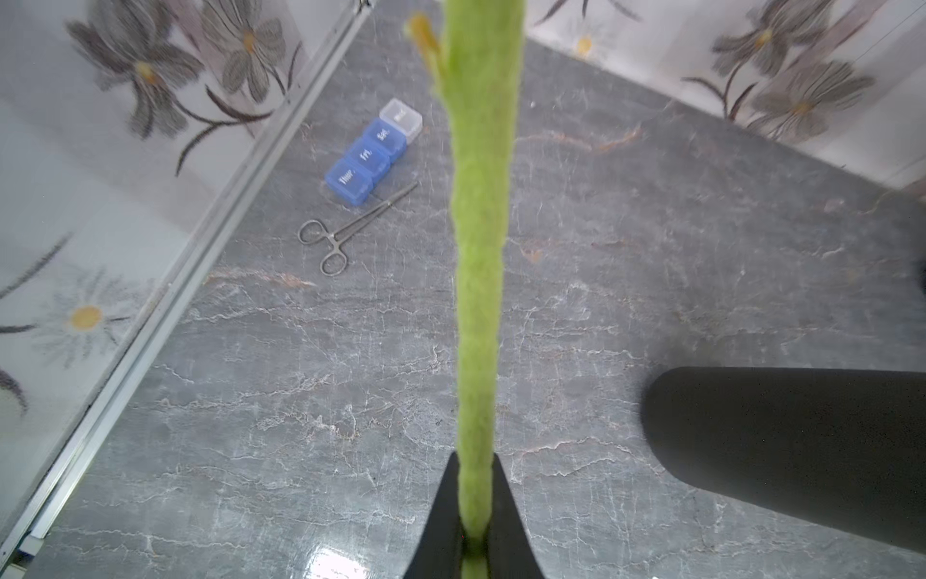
**Question:** What gripper opening do I need for the blue pill organiser at x=352, y=177?
**Answer:** 4.1 centimetres

**Question:** Compute the real length of the blue pill organiser at x=352, y=177.
**Answer:** 11.7 centimetres

**Question:** From this vantage point, how far off is the blue pill organiser at x=352, y=177?
**Answer:** 31.3 centimetres

